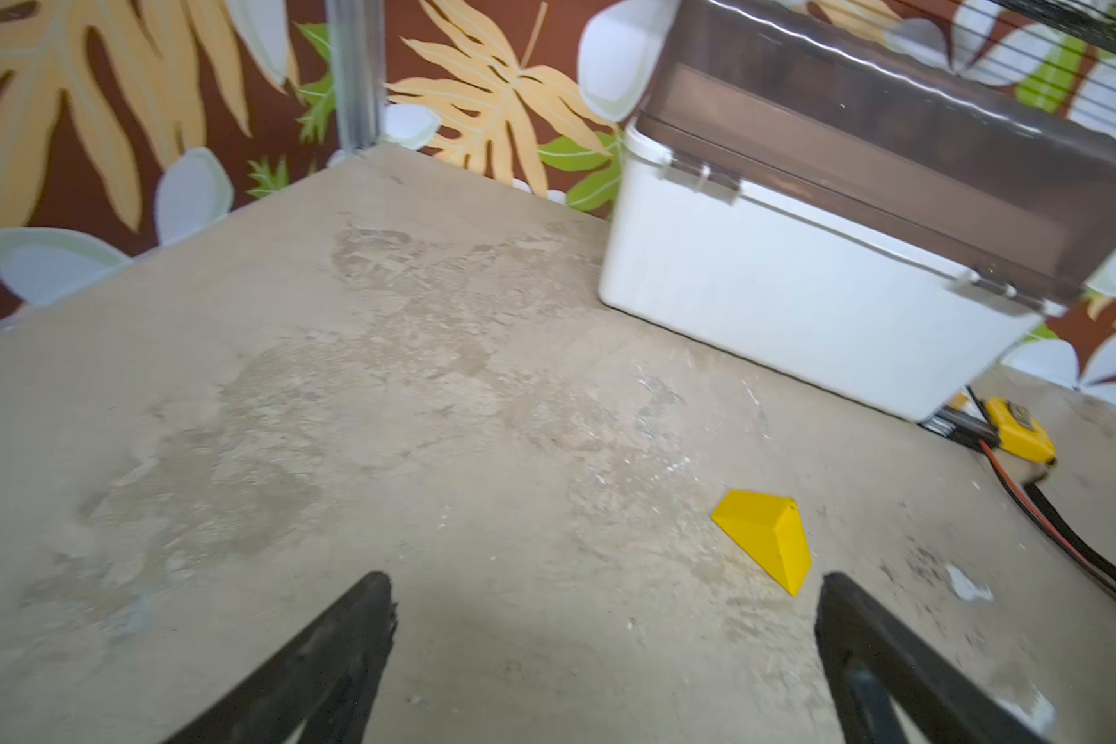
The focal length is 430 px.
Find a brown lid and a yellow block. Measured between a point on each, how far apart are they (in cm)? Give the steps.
Brown lid: pixel (883, 139), depth ≈ 26.8 cm
Yellow block: pixel (759, 518), depth ≈ 24.1 cm
Difference across the image ≈ 22.8 cm
Depth difference = 26.8 - 24.1 = 2.7 cm
Total distance = √(difference across the image² + depth difference²) = √(22.8² + 2.7²) = 23.0 cm
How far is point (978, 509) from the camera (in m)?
0.333
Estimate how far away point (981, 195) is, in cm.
27.2
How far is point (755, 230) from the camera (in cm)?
30.5
